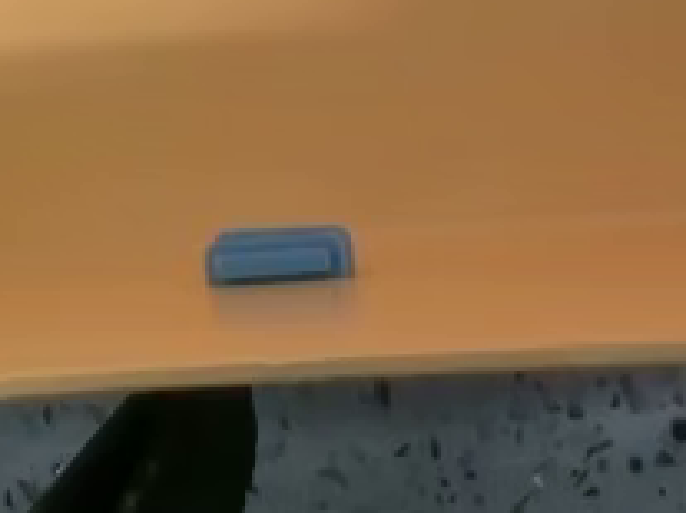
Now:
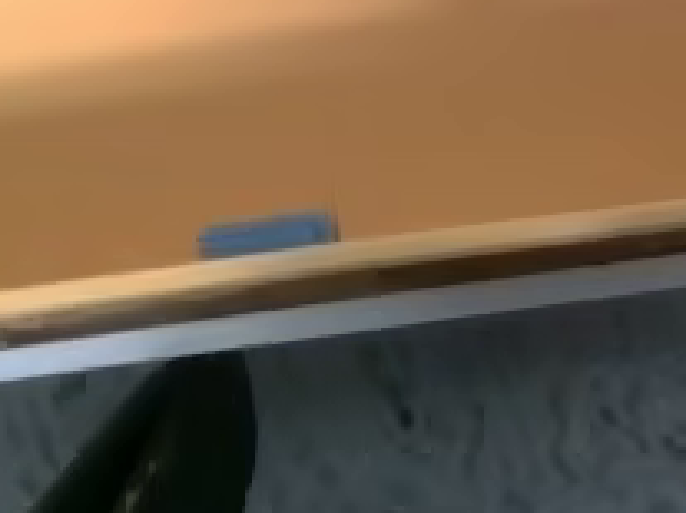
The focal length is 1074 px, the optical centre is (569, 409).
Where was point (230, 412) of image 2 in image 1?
on the gripper
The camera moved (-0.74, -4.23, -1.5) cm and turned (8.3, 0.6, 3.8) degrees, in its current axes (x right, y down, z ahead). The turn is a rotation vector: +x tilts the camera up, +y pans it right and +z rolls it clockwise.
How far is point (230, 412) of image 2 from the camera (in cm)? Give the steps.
Same point in image 1: it moves with the camera, so can't triangulate
Depth: about 11.0 cm
